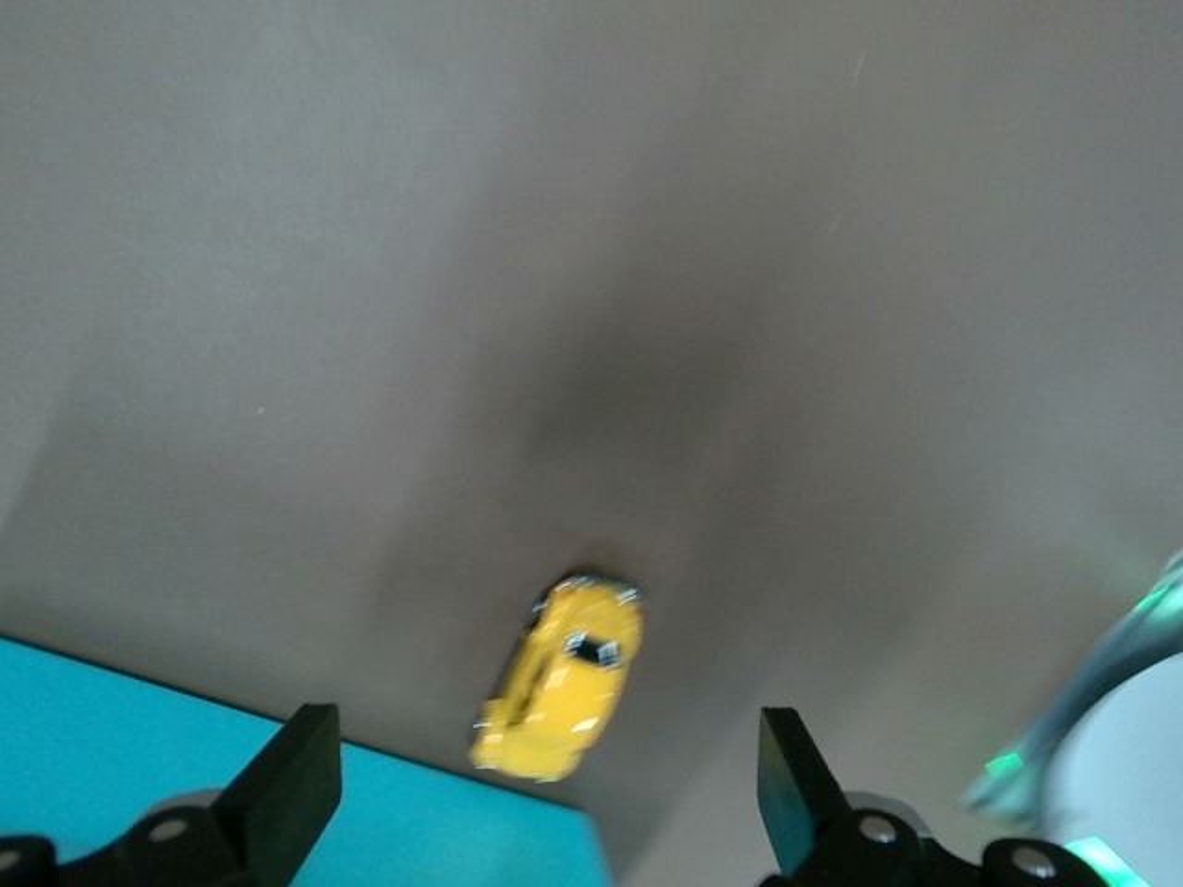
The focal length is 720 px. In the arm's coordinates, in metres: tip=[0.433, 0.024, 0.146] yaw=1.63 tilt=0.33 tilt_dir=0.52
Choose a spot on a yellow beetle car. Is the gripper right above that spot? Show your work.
Yellow beetle car: at (548, 712)
Going straight down, the gripper lands at: (516, 465)
Gap right in the picture ≈ 0.004 m
Gap up in the picture ≈ -0.093 m
Picture right, in the arm's axes = (cos(yaw), sin(yaw)) = (cos(1.63), sin(1.63)) = (-0.059, 0.998)
Picture up, in the arm's axes = (-sin(yaw), cos(yaw)) = (-0.998, -0.059)
Move = gap right * picture right + gap up * picture up = 0.004 * (-0.059, 0.998) + (-0.093) * (-0.998, -0.059) = (0.093, 0.009) m
Target = tip + move = (0.433, 0.024) + (0.093, 0.009) = (0.526, 0.033) m
Distance to move = sqrt(0.093^2 + 0.009^2) = 0.093 m
Lined up (within 0.02 m)? 0.093 >= 0.02, so no
